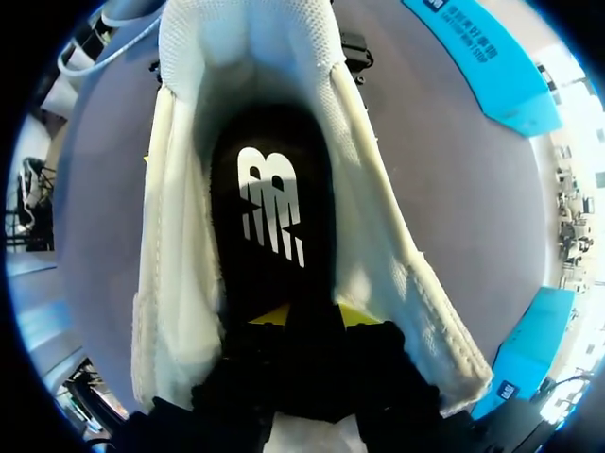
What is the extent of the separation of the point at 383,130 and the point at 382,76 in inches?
2.83

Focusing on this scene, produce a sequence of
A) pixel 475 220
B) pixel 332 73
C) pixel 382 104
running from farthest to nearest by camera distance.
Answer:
1. pixel 475 220
2. pixel 382 104
3. pixel 332 73

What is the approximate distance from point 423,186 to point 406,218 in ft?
0.120

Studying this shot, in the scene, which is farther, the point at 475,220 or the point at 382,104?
the point at 475,220

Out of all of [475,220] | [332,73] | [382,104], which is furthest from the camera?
[475,220]

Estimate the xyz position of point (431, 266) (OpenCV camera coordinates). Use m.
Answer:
(0.105, 0.031, 0.156)

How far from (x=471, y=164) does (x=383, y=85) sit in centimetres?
13.4

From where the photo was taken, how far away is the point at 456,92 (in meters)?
0.171

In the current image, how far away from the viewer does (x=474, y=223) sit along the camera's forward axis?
6.65 inches

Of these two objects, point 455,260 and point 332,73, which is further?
point 455,260

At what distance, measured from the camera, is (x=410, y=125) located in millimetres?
152

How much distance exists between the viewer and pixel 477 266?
17.2 centimetres

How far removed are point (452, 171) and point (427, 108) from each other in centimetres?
7.4

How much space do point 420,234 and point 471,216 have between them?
8.4 cm

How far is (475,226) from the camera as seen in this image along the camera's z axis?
17.0 centimetres

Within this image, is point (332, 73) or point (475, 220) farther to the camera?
point (475, 220)

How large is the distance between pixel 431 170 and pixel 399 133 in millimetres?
45

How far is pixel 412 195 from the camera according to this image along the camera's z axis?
0.151 meters

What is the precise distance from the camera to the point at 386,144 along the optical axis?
0.480ft

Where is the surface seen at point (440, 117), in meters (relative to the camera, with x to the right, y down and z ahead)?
(0.137, -0.127, 0.161)

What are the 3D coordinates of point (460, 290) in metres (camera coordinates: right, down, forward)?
(0.156, 0.063, 0.166)

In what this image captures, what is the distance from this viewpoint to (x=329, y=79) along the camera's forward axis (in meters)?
0.043

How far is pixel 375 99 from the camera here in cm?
14.5
